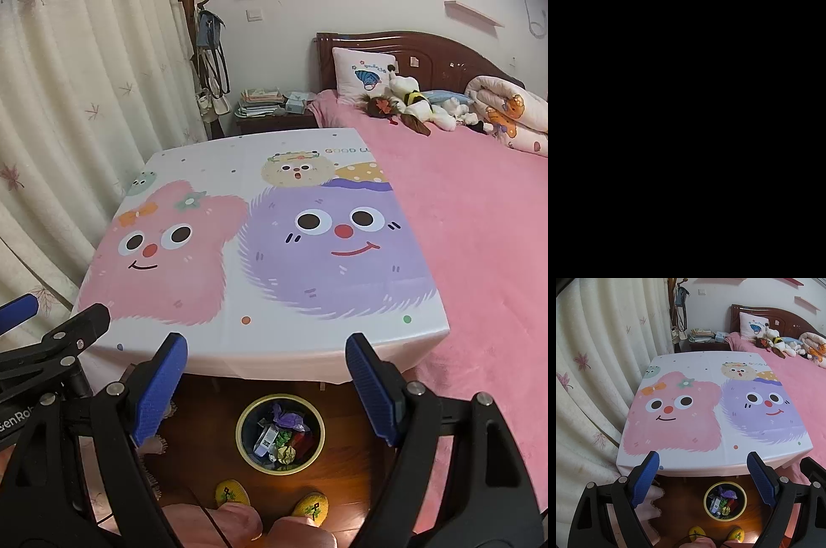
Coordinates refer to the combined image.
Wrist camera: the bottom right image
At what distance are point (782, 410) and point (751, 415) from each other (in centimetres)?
14.2

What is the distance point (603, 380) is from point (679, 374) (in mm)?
345

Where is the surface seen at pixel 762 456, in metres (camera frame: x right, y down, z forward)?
(0.201, 0.124, 0.302)

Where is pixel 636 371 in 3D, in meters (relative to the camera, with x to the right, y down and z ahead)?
(-0.289, -0.215, 0.599)

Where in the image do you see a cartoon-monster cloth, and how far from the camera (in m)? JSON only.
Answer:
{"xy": [709, 406], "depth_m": 0.437}

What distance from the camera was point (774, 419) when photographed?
1.225ft

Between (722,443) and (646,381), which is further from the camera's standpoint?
(646,381)

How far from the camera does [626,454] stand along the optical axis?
1.173ft

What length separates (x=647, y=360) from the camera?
0.710 meters

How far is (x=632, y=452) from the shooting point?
1.180 ft

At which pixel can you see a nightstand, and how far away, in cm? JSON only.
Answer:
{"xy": [709, 346], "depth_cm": 136.7}

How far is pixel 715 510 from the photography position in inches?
22.45

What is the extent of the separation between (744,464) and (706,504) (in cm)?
42.2

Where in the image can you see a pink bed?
(822, 402)

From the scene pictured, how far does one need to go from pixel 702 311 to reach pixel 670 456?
1798 millimetres

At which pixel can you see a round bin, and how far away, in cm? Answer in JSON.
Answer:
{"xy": [743, 506], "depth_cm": 48.8}

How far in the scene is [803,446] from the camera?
28.6 cm

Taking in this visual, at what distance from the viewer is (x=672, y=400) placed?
47.9 cm

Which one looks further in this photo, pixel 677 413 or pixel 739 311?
pixel 739 311

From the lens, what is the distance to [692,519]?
64.2 centimetres

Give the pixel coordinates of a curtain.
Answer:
[583, 381]

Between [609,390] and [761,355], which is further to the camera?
[761,355]
